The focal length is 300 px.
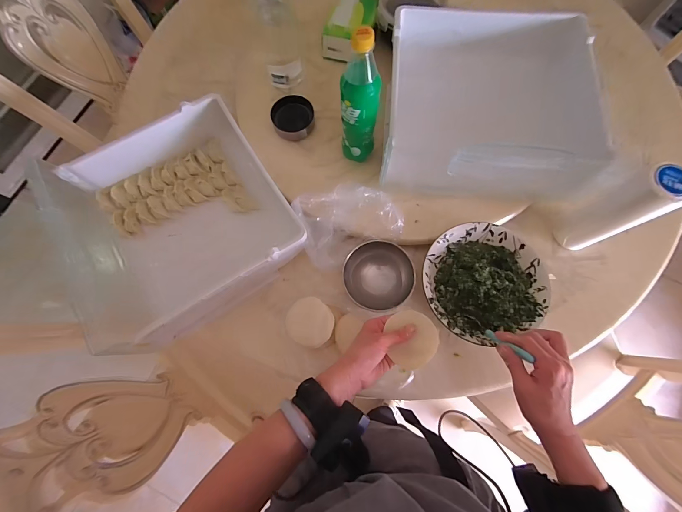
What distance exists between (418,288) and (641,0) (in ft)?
5.019

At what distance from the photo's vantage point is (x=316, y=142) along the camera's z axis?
62.6 centimetres

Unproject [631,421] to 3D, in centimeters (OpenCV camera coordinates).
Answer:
(61.2, 34.9, 63.7)

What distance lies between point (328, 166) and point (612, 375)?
0.884 meters

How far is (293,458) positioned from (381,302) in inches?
10.99

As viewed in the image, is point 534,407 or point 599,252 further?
point 599,252

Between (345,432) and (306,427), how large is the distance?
46 millimetres

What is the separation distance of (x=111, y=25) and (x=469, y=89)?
5.636 ft

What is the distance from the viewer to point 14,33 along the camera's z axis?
70.6 centimetres

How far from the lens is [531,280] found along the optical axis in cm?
52.4

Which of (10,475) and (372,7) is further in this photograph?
(372,7)

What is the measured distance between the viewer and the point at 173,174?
625 mm

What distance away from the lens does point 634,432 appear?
2.020ft

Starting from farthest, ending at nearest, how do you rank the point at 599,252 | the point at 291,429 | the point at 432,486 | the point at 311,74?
the point at 311,74 → the point at 599,252 → the point at 291,429 → the point at 432,486

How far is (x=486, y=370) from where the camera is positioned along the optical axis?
0.530 meters

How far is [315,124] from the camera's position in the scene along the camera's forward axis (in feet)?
2.055

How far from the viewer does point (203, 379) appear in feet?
2.488

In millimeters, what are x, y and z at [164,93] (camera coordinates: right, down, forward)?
(-415, -381, 710)

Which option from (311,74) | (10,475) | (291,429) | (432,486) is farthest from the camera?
(311,74)

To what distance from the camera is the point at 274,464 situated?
321mm

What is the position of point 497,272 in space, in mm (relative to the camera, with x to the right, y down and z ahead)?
(269, 28, 521)

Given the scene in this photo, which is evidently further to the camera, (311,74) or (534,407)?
(311,74)

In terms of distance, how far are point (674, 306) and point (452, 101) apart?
1161 millimetres
